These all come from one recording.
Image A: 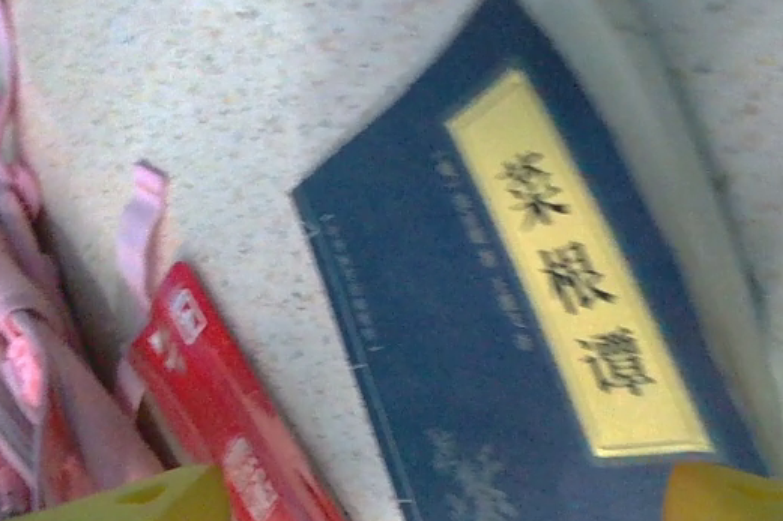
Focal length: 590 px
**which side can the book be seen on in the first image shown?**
right

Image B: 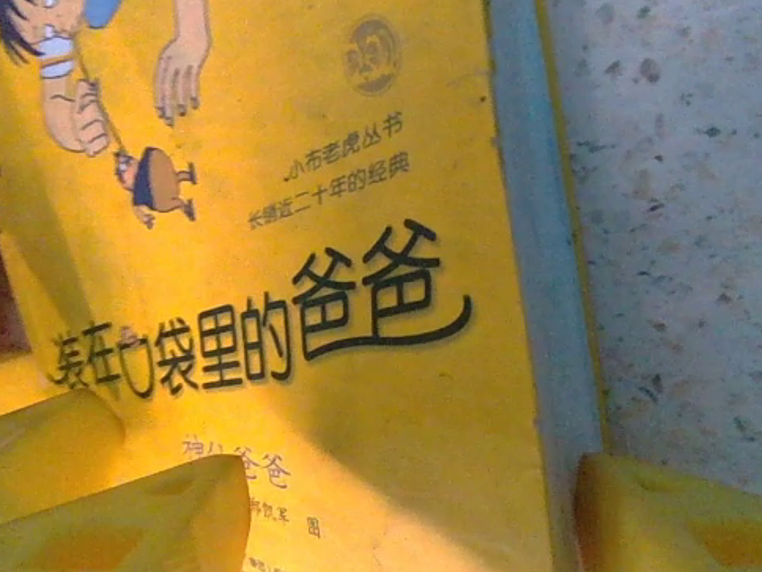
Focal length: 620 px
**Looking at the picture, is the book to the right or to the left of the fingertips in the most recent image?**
left

